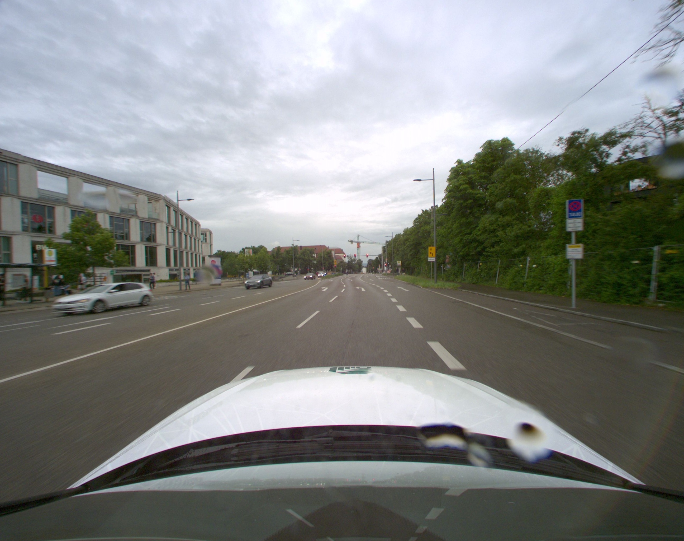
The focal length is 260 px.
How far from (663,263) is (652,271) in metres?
0.51

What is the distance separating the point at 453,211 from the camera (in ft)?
81.7

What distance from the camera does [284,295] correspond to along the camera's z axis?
16394 mm

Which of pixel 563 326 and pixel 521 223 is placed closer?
pixel 563 326

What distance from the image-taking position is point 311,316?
8.86 m

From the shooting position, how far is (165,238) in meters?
45.7

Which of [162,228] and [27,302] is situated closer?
[27,302]

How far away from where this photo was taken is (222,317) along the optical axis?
8.78 meters

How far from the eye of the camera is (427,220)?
4926 centimetres

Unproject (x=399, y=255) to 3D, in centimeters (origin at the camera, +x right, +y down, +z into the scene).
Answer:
(1458, -354, 7037)

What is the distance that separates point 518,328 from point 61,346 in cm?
1100

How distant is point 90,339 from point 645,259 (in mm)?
18210

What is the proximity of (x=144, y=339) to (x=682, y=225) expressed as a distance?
16.9 metres

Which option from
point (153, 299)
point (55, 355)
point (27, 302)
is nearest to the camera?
point (55, 355)

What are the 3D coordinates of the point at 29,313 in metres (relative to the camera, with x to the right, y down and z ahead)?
(-17.13, 2.36, 13.83)

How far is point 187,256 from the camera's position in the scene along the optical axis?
60.1m

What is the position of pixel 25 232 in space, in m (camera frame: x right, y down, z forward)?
(-36.26, -4.12, 28.91)

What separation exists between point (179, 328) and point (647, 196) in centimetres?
1884

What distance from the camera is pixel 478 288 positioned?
18795 mm

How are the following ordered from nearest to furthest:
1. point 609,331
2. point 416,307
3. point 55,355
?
point 55,355 < point 609,331 < point 416,307

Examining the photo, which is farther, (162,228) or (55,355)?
(162,228)

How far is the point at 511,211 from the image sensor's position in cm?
2192

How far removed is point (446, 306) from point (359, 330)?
566 centimetres
